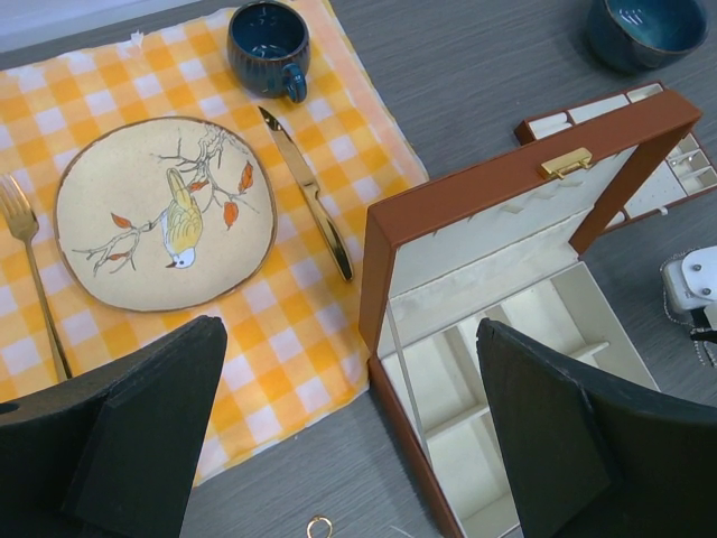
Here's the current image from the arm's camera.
- Does a leftward nudge carry the bird plate @ [165, 215] toward the centre or away from the centre of the image?
- away from the centre
- Would the bird plate @ [165, 215] be on the left or right hand side of a person facing the camera head-on?
- right
- Drawing a vertical divider line midway between the gold clasp @ [564, 165] and the knife @ [289, 151], which side of it is the gold clasp @ [564, 165] on, right or left?
- right
- If this photo were flipped top-to-bottom, would the gold clasp @ [564, 165] be to the left or right of the knife @ [289, 151]?
- right
- Under the rule 'ignore the knife @ [289, 151] unless it is the nearer of it and the gold clasp @ [564, 165] to the lens', is the knife @ [289, 151] ignored?
- yes
- Were both items moved onto the same ray from the camera without changing their distances, which would be the occluder, the knife @ [289, 151] or the gold clasp @ [564, 165]?
- the gold clasp
